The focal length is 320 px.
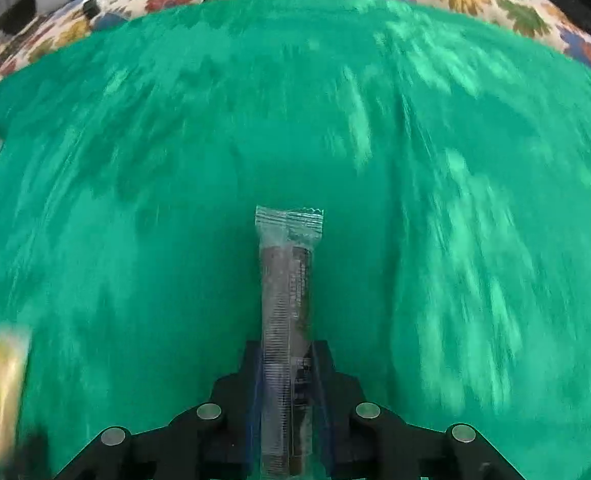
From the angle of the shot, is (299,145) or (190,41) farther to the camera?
(190,41)

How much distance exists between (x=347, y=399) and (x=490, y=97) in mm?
217

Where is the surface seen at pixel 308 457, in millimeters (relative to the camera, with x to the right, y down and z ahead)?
(5, 76, 92)

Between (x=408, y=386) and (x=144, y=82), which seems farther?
(x=144, y=82)

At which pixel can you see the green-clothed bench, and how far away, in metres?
(440, 162), 0.156 metres

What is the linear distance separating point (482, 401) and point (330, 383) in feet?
0.27

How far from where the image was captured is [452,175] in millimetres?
152

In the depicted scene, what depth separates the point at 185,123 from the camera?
0.19m

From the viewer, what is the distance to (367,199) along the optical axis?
0.15 meters

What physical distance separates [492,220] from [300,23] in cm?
21.6

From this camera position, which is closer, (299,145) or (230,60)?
(299,145)

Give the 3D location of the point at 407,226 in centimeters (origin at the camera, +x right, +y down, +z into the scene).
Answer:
(5.3, -0.7, 14.3)

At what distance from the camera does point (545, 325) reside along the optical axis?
116 mm

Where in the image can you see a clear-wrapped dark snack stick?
[287,335]

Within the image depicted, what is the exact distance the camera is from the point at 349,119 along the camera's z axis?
17.3cm

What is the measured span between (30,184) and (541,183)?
1.231ft

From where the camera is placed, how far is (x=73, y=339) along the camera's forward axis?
0.14 meters

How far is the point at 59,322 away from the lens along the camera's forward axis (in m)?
0.14

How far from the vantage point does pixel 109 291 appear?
5.79 inches
